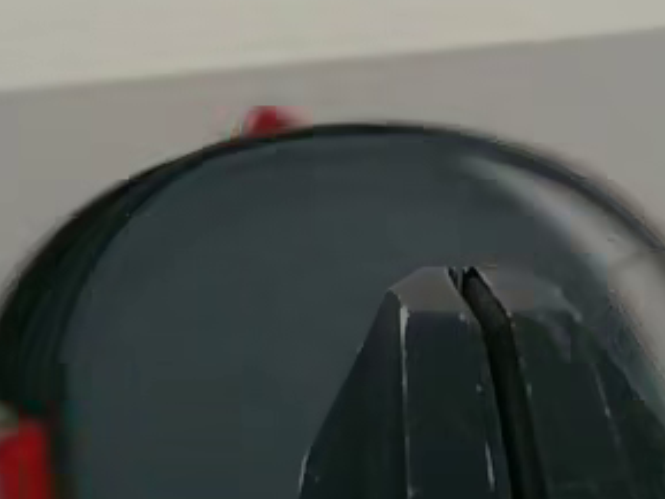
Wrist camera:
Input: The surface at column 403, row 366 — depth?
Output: 7.3 cm.
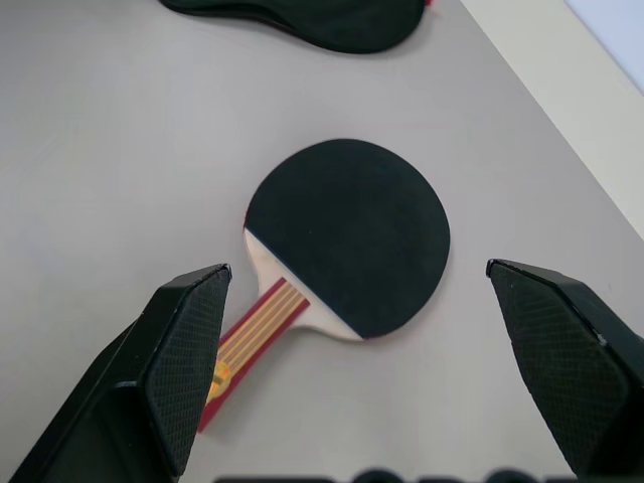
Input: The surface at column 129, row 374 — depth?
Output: 6.0 cm.
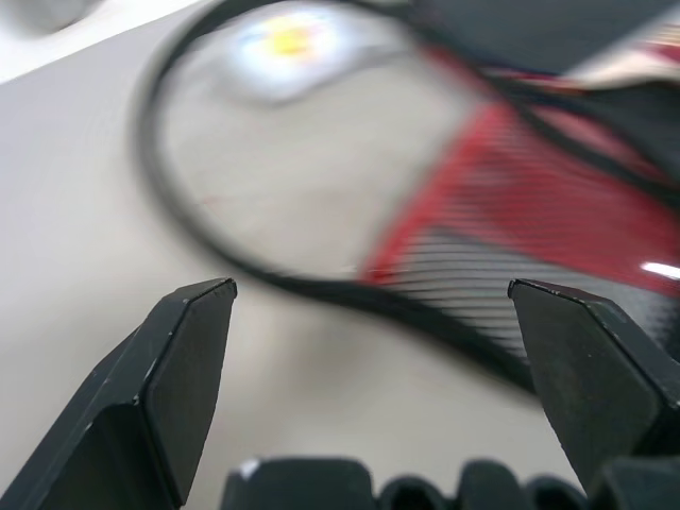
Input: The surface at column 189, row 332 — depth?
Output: 7.3 cm.
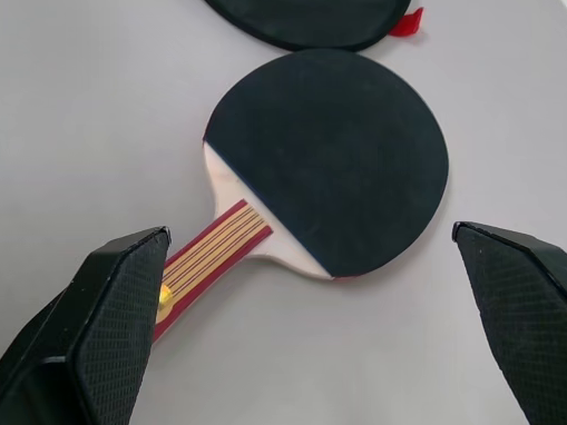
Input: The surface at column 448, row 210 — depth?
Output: 27.6 cm.
